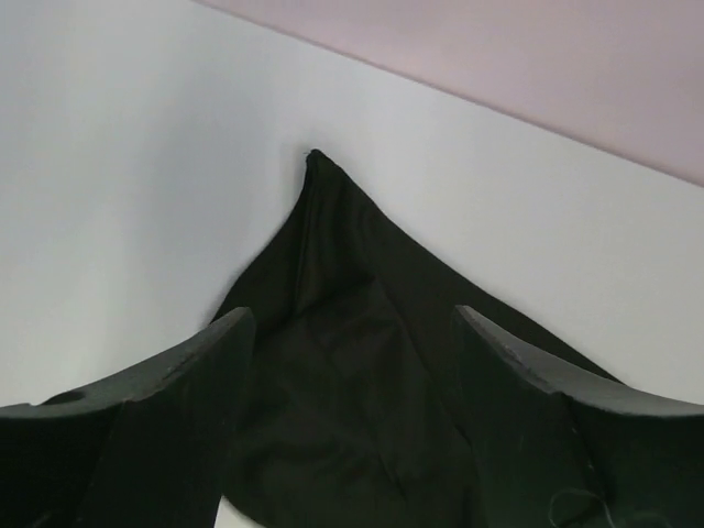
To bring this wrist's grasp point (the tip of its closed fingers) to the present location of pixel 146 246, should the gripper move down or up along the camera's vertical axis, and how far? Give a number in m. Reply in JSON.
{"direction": "up", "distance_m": 0.031}

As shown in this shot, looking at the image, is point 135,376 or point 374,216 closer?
point 135,376

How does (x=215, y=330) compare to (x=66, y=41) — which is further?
(x=66, y=41)

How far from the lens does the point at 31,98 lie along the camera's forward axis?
26.2cm

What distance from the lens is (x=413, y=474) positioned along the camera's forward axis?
0.998 ft

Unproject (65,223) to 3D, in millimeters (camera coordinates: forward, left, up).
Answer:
(262, 179, 27)

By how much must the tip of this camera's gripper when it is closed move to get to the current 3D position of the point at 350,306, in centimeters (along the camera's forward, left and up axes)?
(15.2, 0.2, -0.9)

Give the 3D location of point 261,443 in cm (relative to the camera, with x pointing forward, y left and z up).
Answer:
(27.7, 6.1, -11.4)

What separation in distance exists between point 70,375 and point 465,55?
330 millimetres

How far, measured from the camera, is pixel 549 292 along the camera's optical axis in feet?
1.170

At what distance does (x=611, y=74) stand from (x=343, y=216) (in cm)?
20.4

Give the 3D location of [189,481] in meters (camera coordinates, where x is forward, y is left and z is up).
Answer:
(0.095, 0.037, -0.048)

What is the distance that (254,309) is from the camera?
283mm

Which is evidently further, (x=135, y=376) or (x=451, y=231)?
(x=451, y=231)

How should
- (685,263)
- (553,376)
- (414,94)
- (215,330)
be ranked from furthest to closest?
1. (685,263)
2. (414,94)
3. (215,330)
4. (553,376)

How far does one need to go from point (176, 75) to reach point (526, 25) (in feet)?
0.741

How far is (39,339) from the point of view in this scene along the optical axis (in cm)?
25.4

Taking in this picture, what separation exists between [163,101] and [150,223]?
0.269 feet

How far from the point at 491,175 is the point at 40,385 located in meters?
0.344

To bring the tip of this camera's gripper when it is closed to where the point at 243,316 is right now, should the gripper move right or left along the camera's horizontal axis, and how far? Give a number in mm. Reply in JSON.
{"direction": "left", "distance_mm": 35}

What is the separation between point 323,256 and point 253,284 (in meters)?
0.051

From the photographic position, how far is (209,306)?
28.0cm

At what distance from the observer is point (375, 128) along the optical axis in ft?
1.058

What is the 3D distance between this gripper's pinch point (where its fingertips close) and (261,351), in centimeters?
15.1

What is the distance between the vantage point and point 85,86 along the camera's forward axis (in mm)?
270

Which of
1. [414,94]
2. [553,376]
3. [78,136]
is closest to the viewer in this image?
[553,376]

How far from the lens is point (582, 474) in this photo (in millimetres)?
67
